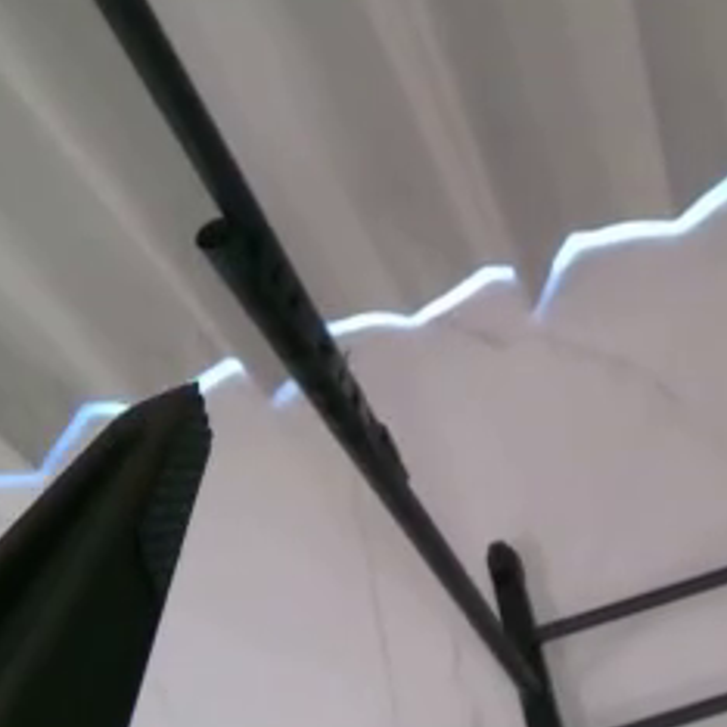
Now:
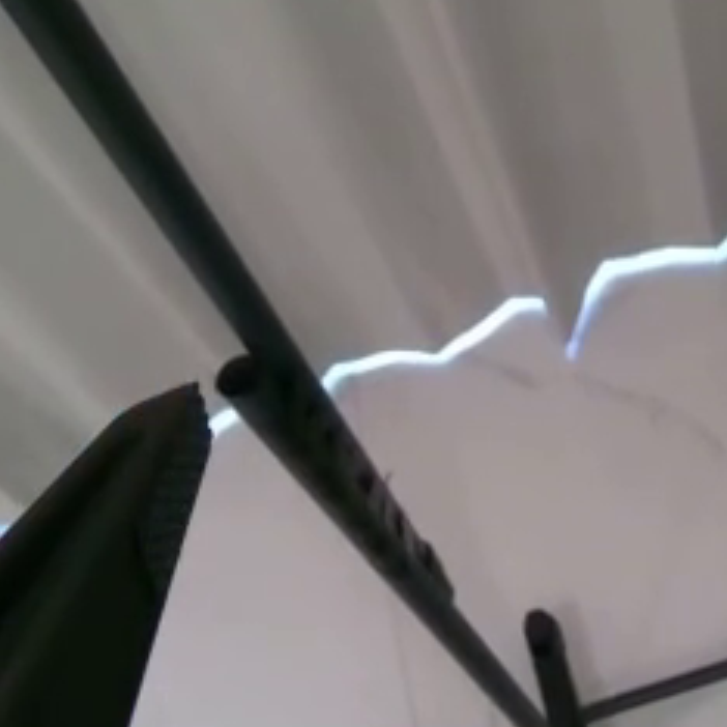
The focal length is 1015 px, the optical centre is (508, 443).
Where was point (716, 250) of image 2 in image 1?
[675, 224]
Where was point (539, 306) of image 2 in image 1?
[509, 274]
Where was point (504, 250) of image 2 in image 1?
[475, 218]
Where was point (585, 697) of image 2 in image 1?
[541, 619]
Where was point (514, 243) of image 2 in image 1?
[483, 212]
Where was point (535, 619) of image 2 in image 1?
[497, 550]
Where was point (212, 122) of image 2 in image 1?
[205, 86]
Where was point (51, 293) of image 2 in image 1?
[53, 246]
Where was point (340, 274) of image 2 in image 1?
[322, 237]
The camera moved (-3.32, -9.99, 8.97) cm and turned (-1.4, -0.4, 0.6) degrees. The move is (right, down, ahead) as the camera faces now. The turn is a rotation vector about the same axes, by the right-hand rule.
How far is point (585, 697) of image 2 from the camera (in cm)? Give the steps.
Same point in image 1: (541, 619)
Lens distortion: small
With the camera's turn undone = (541, 619) rotated by (1.4, 0.4, -0.6) degrees = (550, 593)
Shift in y = 593 - 697 = -104 px
Pixels from centre = 593 - 443 = 150 px
Depth = (focal length × move down - pixels from centre × move ahead) / shift = (1015 × (-9.99) - 150 × 8.97) / (-104) = (-10139.85 - 1345.5) / (-104) = -11485.35 / (-104) = 110.4 cm
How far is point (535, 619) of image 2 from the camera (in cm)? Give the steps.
Same point in image 1: (497, 550)
Lens distortion: small
With the camera's turn undone = (497, 550) rotated by (1.4, 0.4, -0.6) degrees = (505, 525)
Shift in y = 525 - 619 = -94 px
Pixels from centre = 525 - 443 = 82 px
Depth = (focal length × move down - pixels from centre × move ahead) / shift = (1015 × (-9.99) - 82 × 8.97) / (-94) = (-10139.85 - 735.54) / (-94) = -10875.39 / (-94) = 115.7 cm
